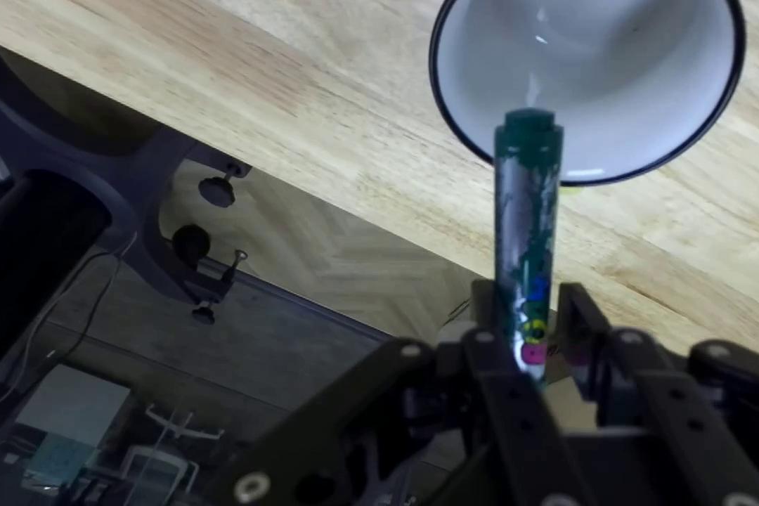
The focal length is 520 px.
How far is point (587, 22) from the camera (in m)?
0.23
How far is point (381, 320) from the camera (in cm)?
205.0
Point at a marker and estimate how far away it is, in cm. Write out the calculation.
Location: (524, 197)
Opposite edges: (495, 242), (553, 246)
Size in pixels = sqrt((553 - 495)^2 + (246 - 242)^2) = 58 px
Physical size: about 1.7 cm
Distance = focal length * physical size / size in pixels = 520 * 1.7 / 58 = 15.2 cm
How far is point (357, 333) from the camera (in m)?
2.10
